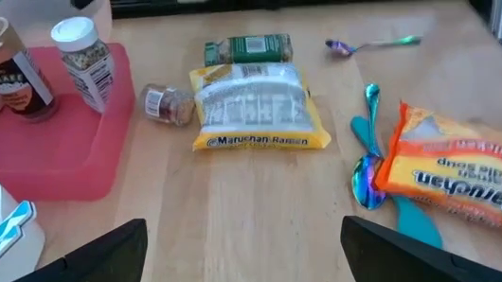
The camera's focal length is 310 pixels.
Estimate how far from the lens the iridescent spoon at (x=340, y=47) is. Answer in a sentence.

The iridescent spoon at (x=340, y=47) sits about 406 millimetres away.

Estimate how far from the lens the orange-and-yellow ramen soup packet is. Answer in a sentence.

The orange-and-yellow ramen soup packet sits about 268 millimetres away.

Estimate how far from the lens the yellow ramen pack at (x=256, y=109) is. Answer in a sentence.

The yellow ramen pack at (x=256, y=109) sits about 320 millimetres away.

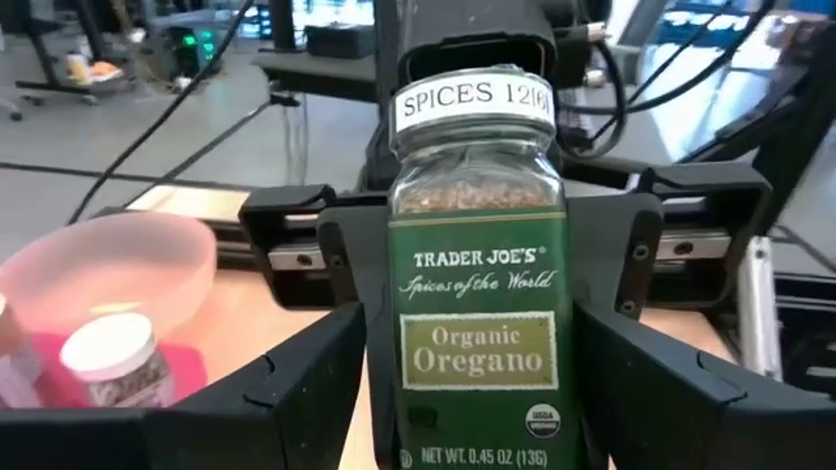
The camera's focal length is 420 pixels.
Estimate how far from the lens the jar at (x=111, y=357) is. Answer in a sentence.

The jar at (x=111, y=357) sits about 241 millimetres away.

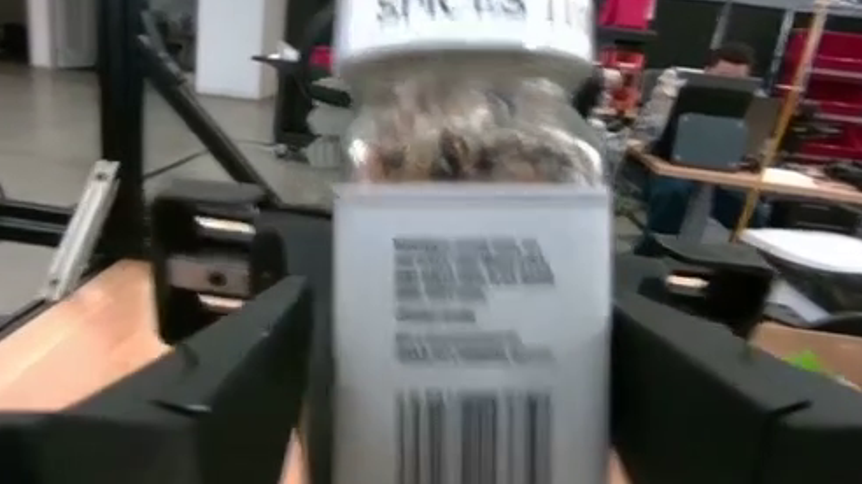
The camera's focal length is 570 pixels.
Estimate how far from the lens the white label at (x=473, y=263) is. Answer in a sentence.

The white label at (x=473, y=263) sits about 80 millimetres away.

